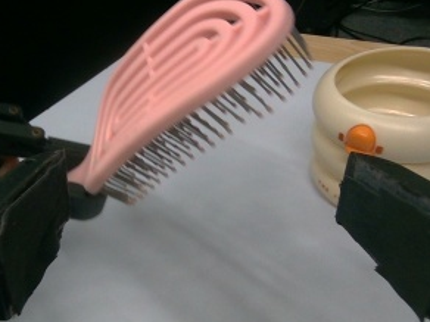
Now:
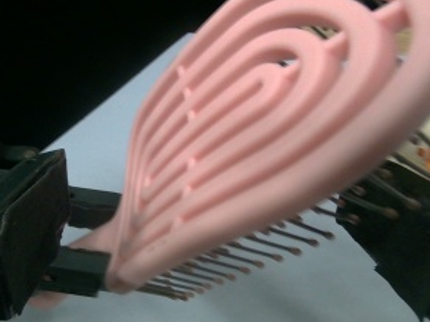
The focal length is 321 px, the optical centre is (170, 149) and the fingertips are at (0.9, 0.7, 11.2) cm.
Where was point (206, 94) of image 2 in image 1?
[162, 59]
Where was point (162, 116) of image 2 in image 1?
[131, 76]
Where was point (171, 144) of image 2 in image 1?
[136, 93]
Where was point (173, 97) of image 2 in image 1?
[139, 63]
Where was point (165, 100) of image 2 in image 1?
[133, 65]
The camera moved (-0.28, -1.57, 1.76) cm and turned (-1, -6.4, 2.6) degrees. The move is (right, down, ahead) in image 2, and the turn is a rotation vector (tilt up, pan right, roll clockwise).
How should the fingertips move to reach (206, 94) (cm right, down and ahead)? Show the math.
In image 1: (162, 59)
Lens distortion: small
Without the rotation = (162, 59) rotated by (1, 6.4, -2.6) degrees = (194, 52)
Parallax in y = 52 - 94 = -42 px
Pixels from centre = 52 - 149 = -97 px
Depth = (focal length * move down - pixels from centre * move ahead) / parallax = (321 * (-1.57) - (-97) * 1.76) / (-42) = (-503.97 - (-170.72)) / (-42) = -333.25 / (-42) = 7.9 cm
Right of the camera = (x - centre x) * depth / focal length = (206 - 170) * 7.9 / 321 = 0.9 cm
Down from the camera = (y - centre y) * depth / focal length = (94 - 149) * 7.9 / 321 = -1.4 cm
Offset = (right, down, depth) - fingertips = (0.9, -1.4, 7.9) - (0.9, 0.7, 11.2) = (0.0, -2.1, -3.3) cm
Is that point where the fingertips would close? no
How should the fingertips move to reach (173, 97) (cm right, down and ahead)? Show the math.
In image 1: (139, 63)
Lens distortion: small
Without the rotation = (139, 63) rotated by (1, 6.4, -2.6) degrees = (171, 58)
Parallax in y = 58 - 97 = -39 px
Pixels from centre = 58 - 149 = -91 px
Depth = (focal length * move down - pixels from centre * move ahead) / parallax = (321 * (-1.57) - (-91) * 1.76) / (-39) = (-503.97 - (-160.16)) / (-39) = -343.81 / (-39) = 8.8 cm
Right of the camera = (x - centre x) * depth / focal length = (173 - 170) * 8.8 / 321 = 0.1 cm
Down from the camera = (y - centre y) * depth / focal length = (97 - 149) * 8.8 / 321 = -1.4 cm
Offset = (right, down, depth) - fingertips = (0.1, -1.4, 8.8) - (0.9, 0.7, 11.2) = (-0.8, -2.1, -2.4) cm
Is that point where the fingertips would close? no
